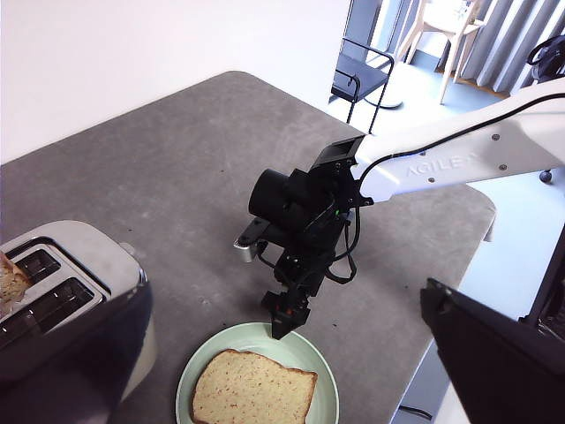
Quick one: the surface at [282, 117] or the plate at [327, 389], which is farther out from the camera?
That's the surface at [282, 117].
